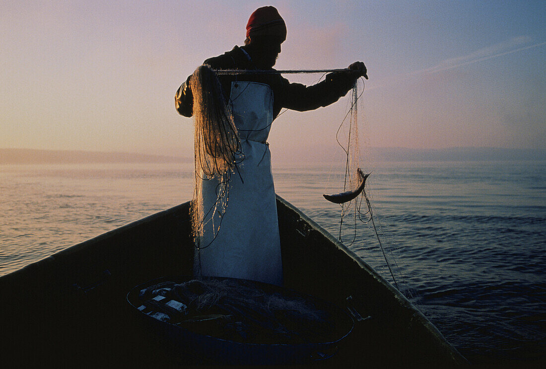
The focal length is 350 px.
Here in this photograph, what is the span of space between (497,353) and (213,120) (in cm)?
350

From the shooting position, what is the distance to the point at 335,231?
8.94 metres

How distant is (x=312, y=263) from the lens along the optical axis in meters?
3.36

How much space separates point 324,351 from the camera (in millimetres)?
1756

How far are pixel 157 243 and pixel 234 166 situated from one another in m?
1.51

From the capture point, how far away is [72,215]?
11.5m

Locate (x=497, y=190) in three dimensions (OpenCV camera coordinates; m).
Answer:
(11.59, 0.31, 17.94)

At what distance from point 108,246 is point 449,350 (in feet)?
8.59

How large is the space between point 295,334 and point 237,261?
850 mm

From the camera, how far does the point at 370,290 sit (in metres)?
2.49

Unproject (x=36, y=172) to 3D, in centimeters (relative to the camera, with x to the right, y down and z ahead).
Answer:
(-3018, -158, 4425)

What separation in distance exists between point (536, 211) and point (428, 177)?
55.3 ft

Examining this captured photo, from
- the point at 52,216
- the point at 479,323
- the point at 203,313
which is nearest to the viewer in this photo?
the point at 203,313

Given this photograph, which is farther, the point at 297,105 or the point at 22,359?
the point at 297,105

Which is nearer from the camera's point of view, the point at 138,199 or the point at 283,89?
the point at 283,89

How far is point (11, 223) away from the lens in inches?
391

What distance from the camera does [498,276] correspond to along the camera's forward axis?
5.60 metres

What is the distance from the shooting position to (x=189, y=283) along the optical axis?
7.57 ft

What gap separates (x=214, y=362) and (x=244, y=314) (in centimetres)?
31

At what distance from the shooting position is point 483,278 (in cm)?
552

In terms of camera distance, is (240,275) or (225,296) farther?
(240,275)

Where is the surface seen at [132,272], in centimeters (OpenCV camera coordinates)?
(-129, 81, 318)

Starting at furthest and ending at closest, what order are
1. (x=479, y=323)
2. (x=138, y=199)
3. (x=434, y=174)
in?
(x=434, y=174) → (x=138, y=199) → (x=479, y=323)
